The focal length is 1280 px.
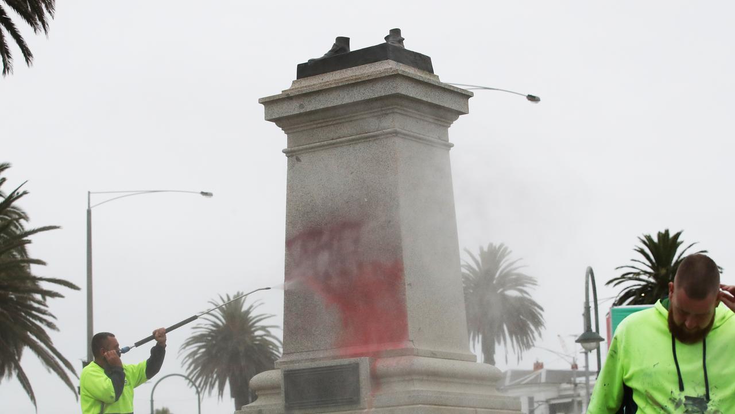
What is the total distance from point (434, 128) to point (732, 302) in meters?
6.08

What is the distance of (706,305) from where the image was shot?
491 centimetres

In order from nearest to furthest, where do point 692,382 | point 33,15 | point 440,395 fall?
point 692,382 → point 440,395 → point 33,15

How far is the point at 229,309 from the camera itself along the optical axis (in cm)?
6412

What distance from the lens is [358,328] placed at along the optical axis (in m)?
10.6

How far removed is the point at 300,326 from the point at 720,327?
6.03m

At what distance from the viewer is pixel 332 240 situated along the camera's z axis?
10.8 m

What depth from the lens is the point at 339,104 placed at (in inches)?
428

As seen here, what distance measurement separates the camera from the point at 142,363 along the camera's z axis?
9.41 meters

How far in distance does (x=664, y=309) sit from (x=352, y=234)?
5.64 metres

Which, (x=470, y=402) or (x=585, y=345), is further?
(x=585, y=345)

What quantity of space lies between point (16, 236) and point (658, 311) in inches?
1201

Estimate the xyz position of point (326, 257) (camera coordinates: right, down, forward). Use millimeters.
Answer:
(-349, 432, 10867)

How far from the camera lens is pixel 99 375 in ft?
29.5

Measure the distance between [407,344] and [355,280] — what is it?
2.50 ft

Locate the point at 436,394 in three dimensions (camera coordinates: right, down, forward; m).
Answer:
(0.54, 1.46, 9.98)

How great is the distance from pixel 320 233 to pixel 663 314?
19.3ft

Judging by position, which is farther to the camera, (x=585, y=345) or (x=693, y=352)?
(x=585, y=345)

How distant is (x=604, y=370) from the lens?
547 centimetres

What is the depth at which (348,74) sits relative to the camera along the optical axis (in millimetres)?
11031

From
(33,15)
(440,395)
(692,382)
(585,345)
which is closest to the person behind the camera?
(692,382)

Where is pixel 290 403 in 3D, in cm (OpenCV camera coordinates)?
(-63, 163, 1056)
